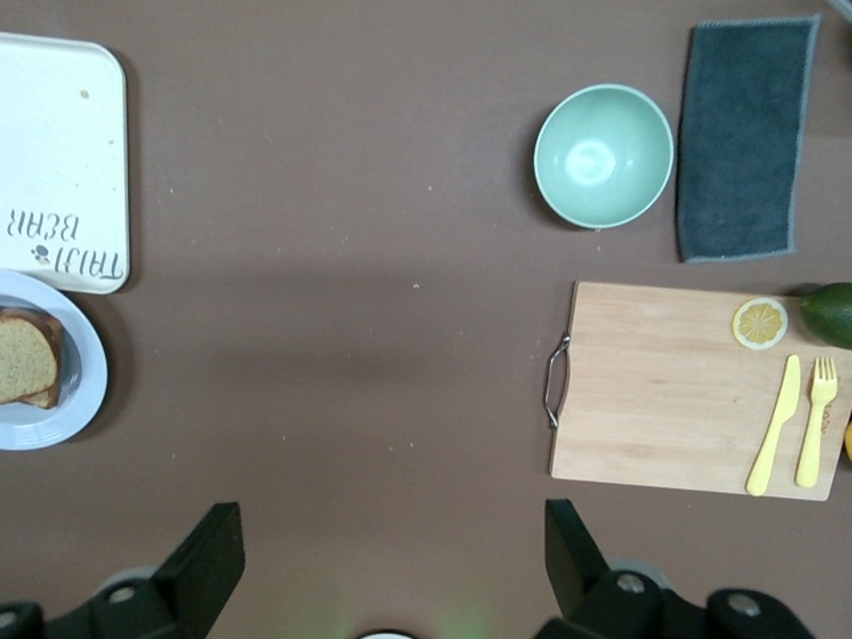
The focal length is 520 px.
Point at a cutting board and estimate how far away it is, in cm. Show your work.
Pixel: (667, 406)
Opposite edges: (696, 489), (713, 291)
Span in the image = sqrt((713 - 696)^2 + (489 - 291)^2) = 199 px
Physical span: about 23.6 cm
Depth = focal length * physical span / span in the image = 520 * 23.6 / 199 = 61.7 cm
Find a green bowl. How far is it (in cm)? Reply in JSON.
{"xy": [605, 145], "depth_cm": 52.8}
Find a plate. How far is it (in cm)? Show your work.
Pixel: (63, 87)
Opposite edges: (64, 40), (64, 289)
Span in the image = 289 - 40 = 249 px
Physical span: about 26.8 cm
Depth = focal length * physical span / span in the image = 520 * 26.8 / 249 = 56.0 cm
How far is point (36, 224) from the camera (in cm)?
58.3
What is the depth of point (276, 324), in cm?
59.5
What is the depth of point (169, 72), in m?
0.54
